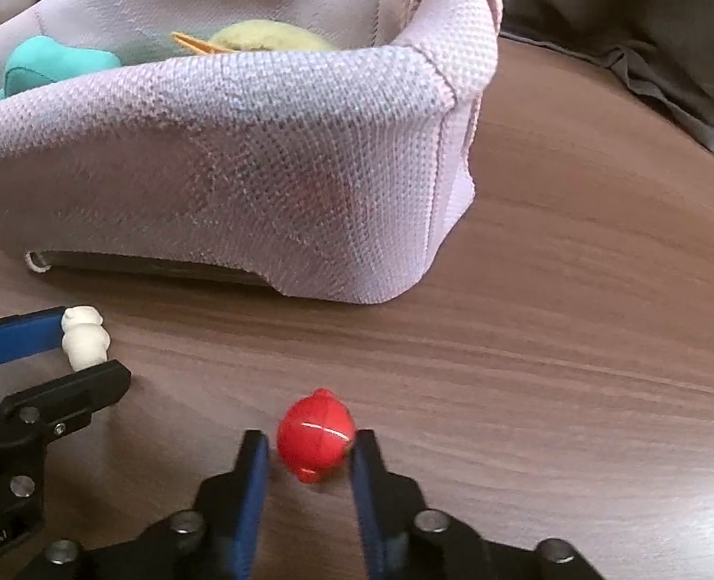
Does the table near [593, 330] lie farther from the camera than the basket near [198, 160]? Return a boolean. True
the spot at [392, 281] or the spot at [205, 148] nearer to camera spot at [205, 148]
Depth estimate for the red ball-shaped toy near [317, 436], please. In mm, please. Leave out the unit. 107
